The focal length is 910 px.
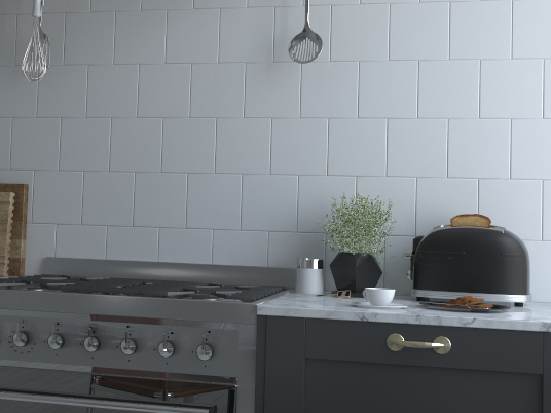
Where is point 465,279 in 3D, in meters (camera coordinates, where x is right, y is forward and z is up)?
(0.47, 2.36, -0.18)

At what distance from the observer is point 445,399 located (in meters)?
2.00

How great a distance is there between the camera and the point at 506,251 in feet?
7.71

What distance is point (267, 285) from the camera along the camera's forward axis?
2658 mm

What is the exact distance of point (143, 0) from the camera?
2.77 m

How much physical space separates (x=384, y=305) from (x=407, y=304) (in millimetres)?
157

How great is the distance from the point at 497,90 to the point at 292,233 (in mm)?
697

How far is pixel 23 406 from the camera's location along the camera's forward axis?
2.14 metres

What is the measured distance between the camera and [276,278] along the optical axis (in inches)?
105

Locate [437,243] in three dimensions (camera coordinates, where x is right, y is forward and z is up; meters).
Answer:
(0.41, 2.39, -0.09)

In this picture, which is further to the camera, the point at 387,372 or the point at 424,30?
the point at 424,30

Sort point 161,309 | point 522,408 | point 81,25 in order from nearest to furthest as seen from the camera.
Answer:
point 522,408
point 161,309
point 81,25

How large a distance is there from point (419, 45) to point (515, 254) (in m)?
0.67

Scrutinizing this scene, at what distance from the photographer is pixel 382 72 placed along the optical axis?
2.64 m

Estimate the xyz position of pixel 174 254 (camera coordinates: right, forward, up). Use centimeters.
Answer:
(-30, 273, -14)

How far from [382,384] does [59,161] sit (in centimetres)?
131

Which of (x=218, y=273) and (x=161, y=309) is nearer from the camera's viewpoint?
(x=161, y=309)

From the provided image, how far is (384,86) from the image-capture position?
264 cm

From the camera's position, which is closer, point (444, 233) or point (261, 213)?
point (444, 233)

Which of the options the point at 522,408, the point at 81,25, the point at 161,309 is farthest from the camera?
the point at 81,25

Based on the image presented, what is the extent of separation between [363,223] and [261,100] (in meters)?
0.50

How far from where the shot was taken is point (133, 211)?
2.76 m

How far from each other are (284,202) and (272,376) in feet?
2.44
